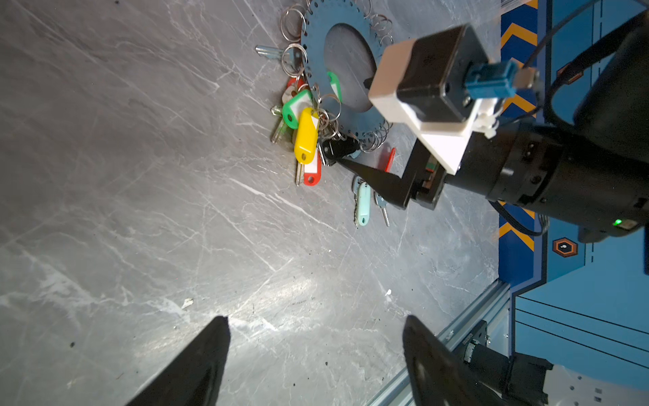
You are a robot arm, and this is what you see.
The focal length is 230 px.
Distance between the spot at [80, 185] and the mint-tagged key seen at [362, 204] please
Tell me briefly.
Just about 23.5cm.
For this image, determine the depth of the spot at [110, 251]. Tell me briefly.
14.1cm from the camera.
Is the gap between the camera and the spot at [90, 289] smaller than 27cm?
Yes
